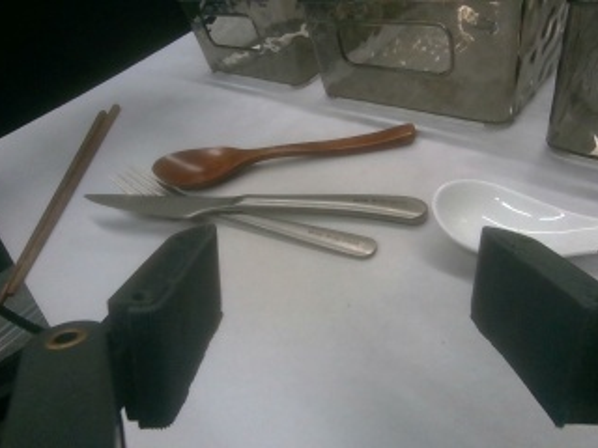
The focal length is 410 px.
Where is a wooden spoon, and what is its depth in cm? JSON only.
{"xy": [193, 168], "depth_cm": 27.5}
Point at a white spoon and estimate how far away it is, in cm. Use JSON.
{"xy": [473, 204], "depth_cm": 19.1}
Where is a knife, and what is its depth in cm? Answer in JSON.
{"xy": [398, 210], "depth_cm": 21.5}
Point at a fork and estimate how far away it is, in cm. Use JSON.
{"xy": [135, 182], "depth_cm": 31.6}
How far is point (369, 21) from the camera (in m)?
0.253
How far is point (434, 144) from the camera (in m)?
0.252
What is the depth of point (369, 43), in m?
0.267
